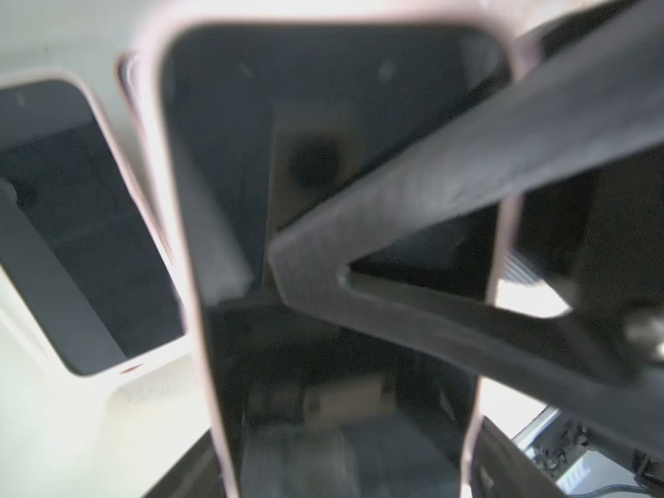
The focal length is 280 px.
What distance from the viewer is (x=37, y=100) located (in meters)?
0.172

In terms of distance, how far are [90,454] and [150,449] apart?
0.035 m

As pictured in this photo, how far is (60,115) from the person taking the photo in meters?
0.175

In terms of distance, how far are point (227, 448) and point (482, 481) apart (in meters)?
0.070

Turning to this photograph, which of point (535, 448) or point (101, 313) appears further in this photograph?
point (535, 448)

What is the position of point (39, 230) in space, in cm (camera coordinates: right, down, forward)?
(-17.1, -1.0, 17.2)

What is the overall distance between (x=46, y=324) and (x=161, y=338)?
6.2cm

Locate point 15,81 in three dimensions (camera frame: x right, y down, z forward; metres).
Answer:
(-0.177, -0.087, 0.169)

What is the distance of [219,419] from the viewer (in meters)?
0.066

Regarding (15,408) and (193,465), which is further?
(15,408)

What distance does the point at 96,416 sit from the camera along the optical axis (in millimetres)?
194

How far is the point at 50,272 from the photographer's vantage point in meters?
0.176

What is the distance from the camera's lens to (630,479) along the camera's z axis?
0.302 metres

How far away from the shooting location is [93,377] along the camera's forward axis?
186 mm

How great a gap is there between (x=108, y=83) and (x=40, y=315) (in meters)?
0.139

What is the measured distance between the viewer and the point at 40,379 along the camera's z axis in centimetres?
18.3

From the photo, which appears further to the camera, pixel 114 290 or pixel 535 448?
pixel 535 448

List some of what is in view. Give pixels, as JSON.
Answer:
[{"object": "pink-edged phone", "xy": [324, 128]}]
